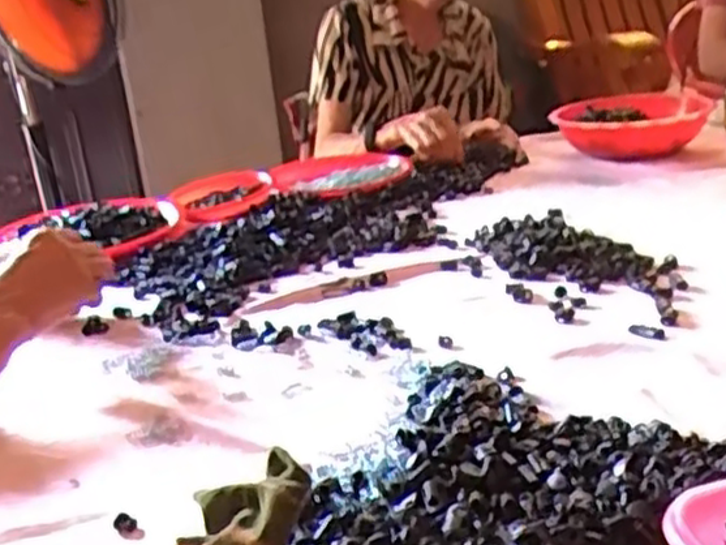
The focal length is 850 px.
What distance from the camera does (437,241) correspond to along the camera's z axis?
1012 mm

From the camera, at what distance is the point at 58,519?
0.56m

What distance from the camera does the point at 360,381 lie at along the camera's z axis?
0.70m

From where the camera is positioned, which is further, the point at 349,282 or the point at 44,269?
the point at 349,282

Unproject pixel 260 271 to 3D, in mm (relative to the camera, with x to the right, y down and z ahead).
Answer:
(-115, -1, 945)

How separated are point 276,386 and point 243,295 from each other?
0.21 meters

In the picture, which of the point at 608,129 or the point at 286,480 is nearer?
the point at 286,480

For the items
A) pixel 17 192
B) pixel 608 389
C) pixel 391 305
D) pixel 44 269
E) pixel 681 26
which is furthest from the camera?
pixel 17 192

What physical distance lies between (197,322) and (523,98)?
2198 mm

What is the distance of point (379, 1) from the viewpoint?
151.2 centimetres

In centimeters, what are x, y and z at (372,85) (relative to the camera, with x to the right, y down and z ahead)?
(1.6, -33.5, 151.7)

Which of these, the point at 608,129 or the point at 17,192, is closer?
the point at 608,129

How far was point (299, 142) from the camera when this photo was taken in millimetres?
1685

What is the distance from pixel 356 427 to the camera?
0.62 m

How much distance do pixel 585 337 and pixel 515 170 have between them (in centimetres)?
59.4

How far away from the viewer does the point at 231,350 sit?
2.550ft

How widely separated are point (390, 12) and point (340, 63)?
0.14 meters

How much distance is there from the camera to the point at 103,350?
0.79 m

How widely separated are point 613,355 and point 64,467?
0.43 metres

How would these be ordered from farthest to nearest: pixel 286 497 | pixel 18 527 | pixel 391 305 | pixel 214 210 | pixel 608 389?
pixel 214 210, pixel 391 305, pixel 608 389, pixel 18 527, pixel 286 497

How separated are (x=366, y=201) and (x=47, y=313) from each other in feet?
1.69

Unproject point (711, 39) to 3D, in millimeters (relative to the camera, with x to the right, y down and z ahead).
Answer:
(750, -502, 1816)

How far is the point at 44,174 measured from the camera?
2.19 m
